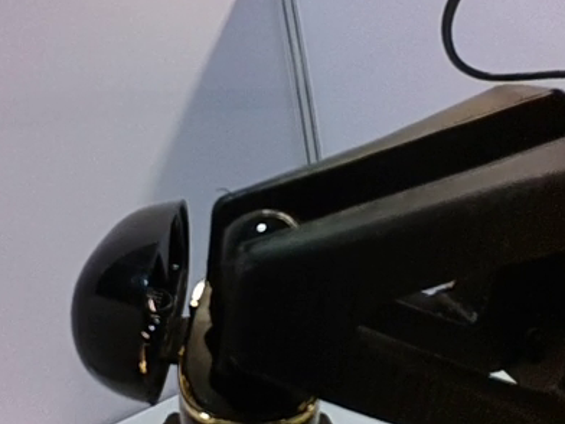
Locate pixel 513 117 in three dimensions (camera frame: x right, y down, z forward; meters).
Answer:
(0.045, -0.017, 0.087)

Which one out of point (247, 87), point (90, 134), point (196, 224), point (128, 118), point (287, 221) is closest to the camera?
point (287, 221)

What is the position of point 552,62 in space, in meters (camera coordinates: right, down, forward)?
(0.475, -0.250, 0.743)

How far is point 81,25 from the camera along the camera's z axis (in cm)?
67.1

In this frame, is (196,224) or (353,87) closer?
(196,224)

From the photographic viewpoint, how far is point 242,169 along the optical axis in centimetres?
94.2

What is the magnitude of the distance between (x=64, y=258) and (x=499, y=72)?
790mm

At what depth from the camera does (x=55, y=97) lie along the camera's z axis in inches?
25.36

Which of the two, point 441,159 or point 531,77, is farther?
point 531,77

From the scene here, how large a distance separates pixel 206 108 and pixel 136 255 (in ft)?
2.732

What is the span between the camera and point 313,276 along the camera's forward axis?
0.184ft

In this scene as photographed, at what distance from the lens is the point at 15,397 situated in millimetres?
586

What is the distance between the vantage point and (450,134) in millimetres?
83

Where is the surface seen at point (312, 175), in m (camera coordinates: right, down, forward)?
(0.005, -0.006, 0.079)

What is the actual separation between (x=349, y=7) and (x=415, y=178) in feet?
3.250

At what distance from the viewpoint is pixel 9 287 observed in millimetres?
590

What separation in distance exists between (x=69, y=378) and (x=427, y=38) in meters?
0.859

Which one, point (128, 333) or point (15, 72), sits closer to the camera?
point (128, 333)

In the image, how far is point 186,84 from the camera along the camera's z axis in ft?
2.745

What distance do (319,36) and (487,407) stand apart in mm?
1062

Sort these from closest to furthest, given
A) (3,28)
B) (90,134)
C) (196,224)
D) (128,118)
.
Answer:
(3,28) → (90,134) → (128,118) → (196,224)

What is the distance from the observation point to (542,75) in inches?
29.96
